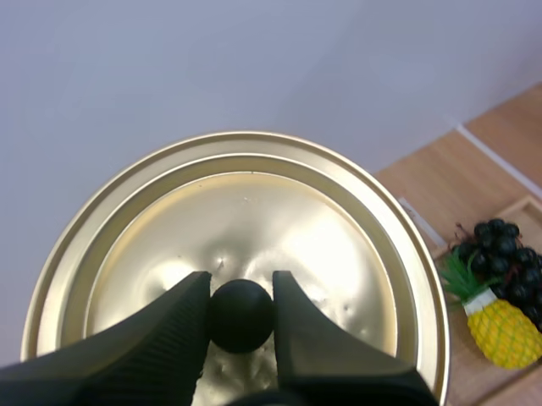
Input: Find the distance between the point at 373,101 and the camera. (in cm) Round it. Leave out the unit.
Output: 38
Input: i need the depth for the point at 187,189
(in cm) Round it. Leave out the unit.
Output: 15
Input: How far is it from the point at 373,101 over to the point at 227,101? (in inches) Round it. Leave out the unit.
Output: 7
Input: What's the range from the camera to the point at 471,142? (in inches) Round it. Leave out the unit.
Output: 21
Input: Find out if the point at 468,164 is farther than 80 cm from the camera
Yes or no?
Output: no
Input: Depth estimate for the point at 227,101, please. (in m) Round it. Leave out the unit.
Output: 0.28
